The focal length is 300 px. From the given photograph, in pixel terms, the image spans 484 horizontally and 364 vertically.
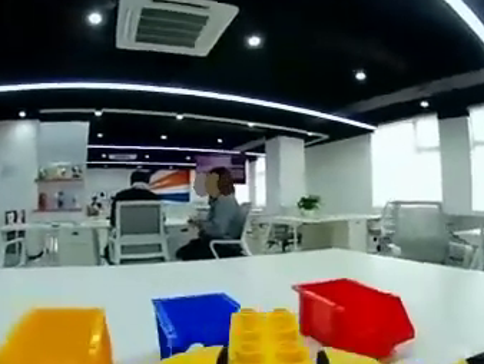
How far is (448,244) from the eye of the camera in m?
1.840

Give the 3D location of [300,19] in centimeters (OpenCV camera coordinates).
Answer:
(54.2, -162.8, 265.6)

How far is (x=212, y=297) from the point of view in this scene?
42.1 centimetres

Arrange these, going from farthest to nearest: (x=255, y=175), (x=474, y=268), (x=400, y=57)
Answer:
(x=255, y=175) → (x=400, y=57) → (x=474, y=268)

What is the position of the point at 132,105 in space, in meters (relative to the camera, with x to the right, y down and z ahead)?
(-1.814, -1.290, 4.678)

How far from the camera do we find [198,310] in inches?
15.94

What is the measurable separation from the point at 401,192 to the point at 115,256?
454.4 cm

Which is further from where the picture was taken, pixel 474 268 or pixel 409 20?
pixel 409 20

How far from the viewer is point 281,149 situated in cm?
569.2

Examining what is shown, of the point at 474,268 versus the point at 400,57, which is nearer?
the point at 474,268

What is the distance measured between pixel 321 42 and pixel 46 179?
3696 millimetres

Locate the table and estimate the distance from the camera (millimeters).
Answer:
(429, 301), 531 millimeters

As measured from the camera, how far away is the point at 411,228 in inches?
78.56

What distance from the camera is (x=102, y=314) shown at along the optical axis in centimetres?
32.7

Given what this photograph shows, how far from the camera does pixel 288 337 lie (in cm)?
11.4

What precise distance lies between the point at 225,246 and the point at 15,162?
394.8 centimetres

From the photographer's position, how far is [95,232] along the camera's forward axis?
2.840 metres

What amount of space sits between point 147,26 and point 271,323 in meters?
2.682
